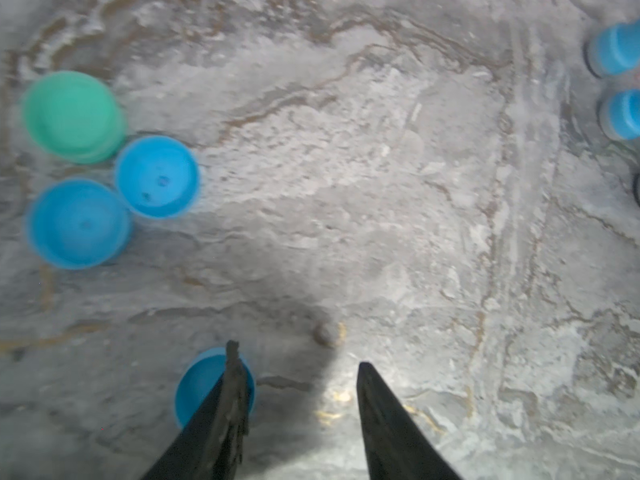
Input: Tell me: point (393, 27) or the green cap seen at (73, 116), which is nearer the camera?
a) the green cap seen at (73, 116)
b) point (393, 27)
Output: a)
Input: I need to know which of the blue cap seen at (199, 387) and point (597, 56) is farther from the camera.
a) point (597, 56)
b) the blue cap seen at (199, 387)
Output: a)
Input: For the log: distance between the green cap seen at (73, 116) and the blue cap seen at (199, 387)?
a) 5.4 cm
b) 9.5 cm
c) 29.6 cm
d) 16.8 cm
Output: b)
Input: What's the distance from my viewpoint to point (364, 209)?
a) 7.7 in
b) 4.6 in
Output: b)
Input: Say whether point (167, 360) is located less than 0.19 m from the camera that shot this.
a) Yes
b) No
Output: a)
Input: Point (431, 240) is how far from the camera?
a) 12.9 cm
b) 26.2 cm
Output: a)
